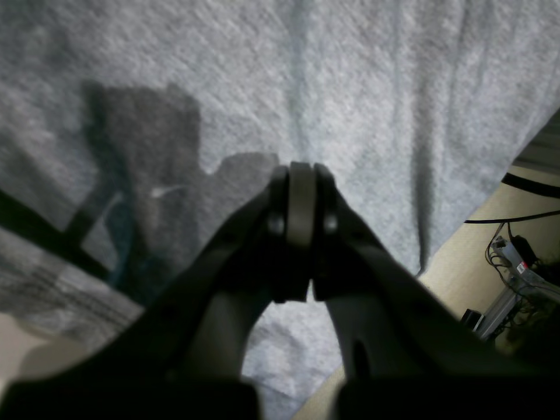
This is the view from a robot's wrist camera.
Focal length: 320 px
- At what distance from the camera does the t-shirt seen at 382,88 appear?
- ~16.6 cm
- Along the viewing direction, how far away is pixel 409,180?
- ~19.3 cm
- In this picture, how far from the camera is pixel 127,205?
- ~14.0 cm
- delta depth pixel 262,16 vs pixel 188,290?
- ~6.3 cm
